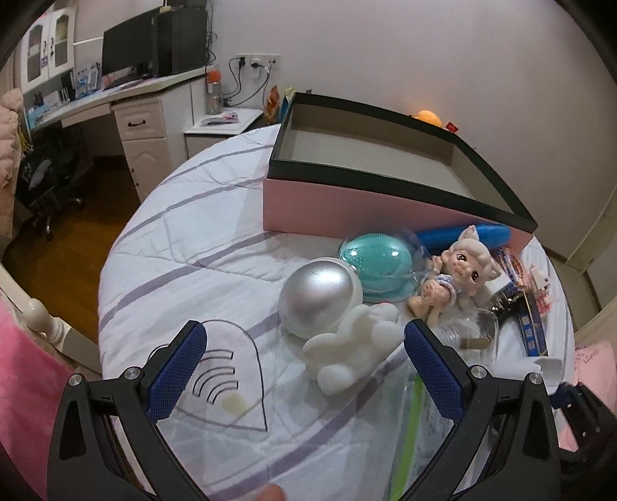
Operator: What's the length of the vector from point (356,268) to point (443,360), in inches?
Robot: 3.2 inches.
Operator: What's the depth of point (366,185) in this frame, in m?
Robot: 0.150 meters.
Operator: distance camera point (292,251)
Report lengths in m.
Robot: 0.165 meters.
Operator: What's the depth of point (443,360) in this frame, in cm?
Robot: 7.0 centimeters.
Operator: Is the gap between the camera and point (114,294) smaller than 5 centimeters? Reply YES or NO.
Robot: NO.
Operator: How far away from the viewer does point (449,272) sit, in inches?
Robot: 5.4 inches.
